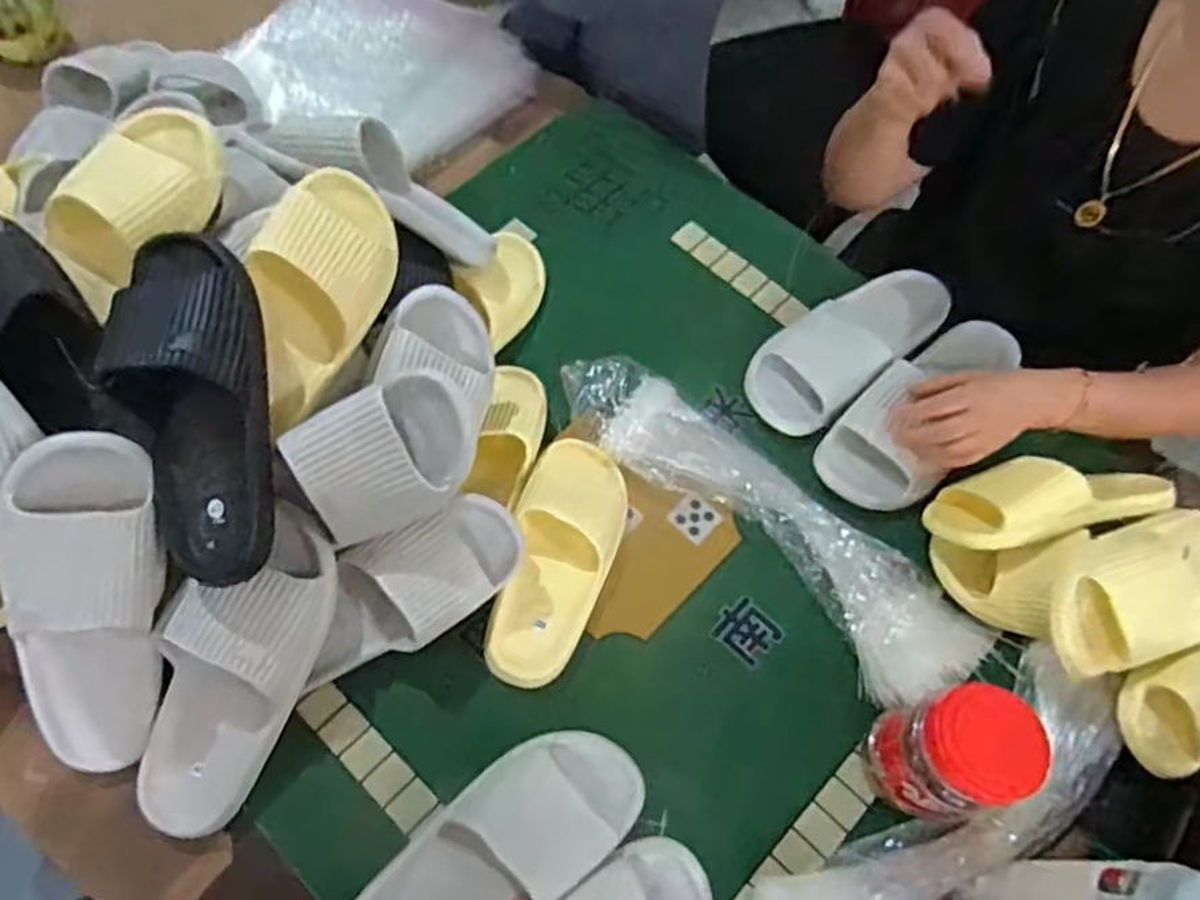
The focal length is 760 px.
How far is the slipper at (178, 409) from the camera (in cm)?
58.6
